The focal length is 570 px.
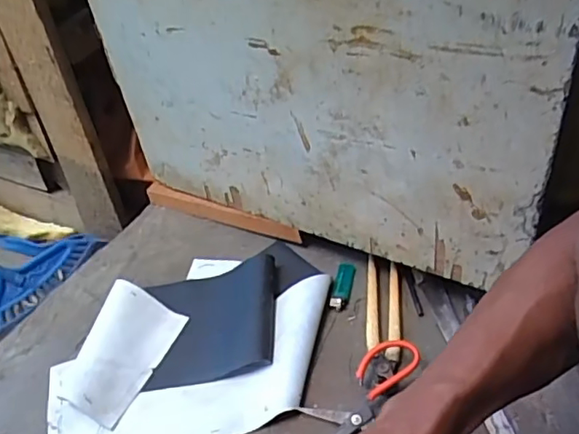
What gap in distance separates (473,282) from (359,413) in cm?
21.9

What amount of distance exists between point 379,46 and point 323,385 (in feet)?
1.296

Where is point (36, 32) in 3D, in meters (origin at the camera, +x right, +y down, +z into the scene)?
(-0.365, -0.267, 0.824)

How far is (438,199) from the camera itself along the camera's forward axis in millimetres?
666

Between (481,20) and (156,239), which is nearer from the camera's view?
(481,20)

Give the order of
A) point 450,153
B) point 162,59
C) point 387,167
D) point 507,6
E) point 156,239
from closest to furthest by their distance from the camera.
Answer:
point 507,6, point 450,153, point 387,167, point 162,59, point 156,239

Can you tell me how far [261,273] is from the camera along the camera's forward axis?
2.618 feet

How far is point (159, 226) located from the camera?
0.926 metres

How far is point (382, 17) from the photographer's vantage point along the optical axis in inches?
21.89

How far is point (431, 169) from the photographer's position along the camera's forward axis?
0.641m

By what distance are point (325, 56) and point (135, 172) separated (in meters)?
0.516

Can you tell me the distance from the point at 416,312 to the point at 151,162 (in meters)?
0.485

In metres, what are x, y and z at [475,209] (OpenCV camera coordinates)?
(0.210, -0.009, 0.644)

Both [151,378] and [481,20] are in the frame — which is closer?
[481,20]

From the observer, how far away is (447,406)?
0.368 metres

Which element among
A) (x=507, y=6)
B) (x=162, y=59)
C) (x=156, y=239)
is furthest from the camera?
(x=156, y=239)

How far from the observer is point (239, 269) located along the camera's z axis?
0.829 m

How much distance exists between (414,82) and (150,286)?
0.484 metres

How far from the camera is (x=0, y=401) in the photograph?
2.338 feet

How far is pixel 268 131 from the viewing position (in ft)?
2.436

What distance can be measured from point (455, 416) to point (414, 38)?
1.152 feet

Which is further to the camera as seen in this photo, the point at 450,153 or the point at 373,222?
the point at 373,222

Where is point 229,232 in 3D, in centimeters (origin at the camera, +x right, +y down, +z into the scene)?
(-9.5, 2.5, 90.5)
